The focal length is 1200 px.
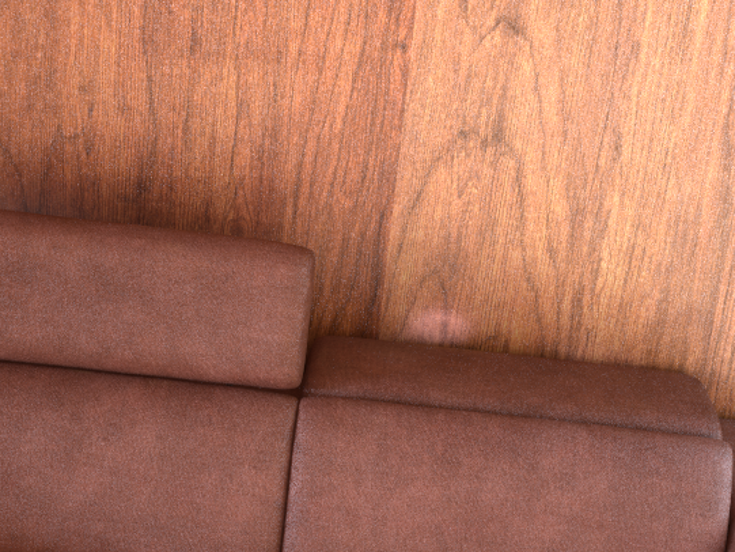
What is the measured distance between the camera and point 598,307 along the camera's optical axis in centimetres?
195

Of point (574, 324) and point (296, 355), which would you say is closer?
point (296, 355)

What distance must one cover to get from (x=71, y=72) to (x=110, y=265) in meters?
0.33

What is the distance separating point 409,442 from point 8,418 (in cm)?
56

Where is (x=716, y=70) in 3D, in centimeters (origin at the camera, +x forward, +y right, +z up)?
(179, 53, 31)

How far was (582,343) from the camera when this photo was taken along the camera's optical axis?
77.8 inches

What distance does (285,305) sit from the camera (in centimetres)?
172

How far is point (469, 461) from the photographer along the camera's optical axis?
1717mm

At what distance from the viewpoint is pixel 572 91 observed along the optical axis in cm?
182

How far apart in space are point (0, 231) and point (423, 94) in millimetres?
642

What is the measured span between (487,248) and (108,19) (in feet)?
2.21

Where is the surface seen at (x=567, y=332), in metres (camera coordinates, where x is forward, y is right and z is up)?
(1.97, 0.33, -0.09)

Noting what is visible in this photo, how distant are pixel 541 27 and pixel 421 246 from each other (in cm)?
39

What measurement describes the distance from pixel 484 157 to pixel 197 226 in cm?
47

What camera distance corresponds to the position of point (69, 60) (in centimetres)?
184

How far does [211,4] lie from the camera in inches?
70.8

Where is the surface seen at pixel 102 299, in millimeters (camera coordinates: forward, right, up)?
(1729, -372, -34)

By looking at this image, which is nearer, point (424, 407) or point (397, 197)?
point (424, 407)

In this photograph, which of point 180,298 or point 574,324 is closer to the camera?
point 180,298

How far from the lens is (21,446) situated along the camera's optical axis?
1715 mm

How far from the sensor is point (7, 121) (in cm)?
188
